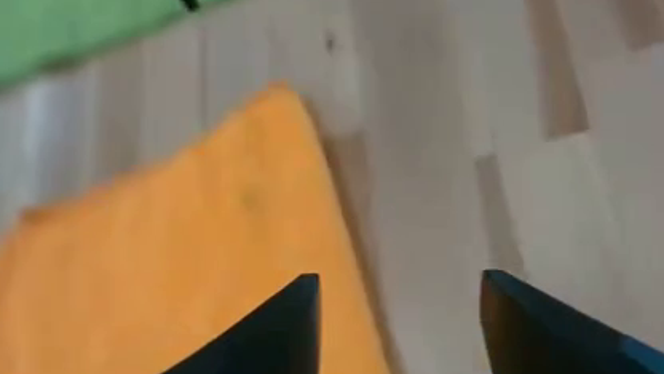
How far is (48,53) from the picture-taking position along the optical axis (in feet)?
1.123

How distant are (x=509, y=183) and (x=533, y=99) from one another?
1.34 inches

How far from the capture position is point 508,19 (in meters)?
0.210

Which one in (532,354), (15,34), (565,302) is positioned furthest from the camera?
(15,34)

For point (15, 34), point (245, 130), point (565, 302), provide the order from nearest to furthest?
point (565, 302), point (245, 130), point (15, 34)

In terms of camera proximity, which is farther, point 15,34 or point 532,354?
point 15,34

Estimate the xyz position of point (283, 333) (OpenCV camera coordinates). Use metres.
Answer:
(-0.007, 0.021, 0.075)

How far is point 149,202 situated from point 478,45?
0.174m

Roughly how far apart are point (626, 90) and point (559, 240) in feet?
0.197

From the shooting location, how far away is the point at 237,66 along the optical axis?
0.878 ft

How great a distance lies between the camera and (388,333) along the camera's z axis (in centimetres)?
19.7

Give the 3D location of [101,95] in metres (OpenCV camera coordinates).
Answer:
(-0.135, -0.054, 0.309)

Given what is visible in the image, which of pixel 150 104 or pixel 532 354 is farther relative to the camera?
pixel 150 104

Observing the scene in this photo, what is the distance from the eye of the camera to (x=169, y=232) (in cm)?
25.2

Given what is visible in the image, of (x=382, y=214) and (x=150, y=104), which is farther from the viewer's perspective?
(x=150, y=104)

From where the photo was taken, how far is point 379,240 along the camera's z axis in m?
0.209

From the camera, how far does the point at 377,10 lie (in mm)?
240

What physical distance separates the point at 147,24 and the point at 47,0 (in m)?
0.104

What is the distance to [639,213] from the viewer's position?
171 millimetres

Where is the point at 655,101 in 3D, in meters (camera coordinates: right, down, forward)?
(0.114, -0.030, 0.178)

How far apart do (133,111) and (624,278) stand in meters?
0.254

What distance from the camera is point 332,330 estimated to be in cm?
20.3

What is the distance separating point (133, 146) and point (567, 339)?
10.26 inches
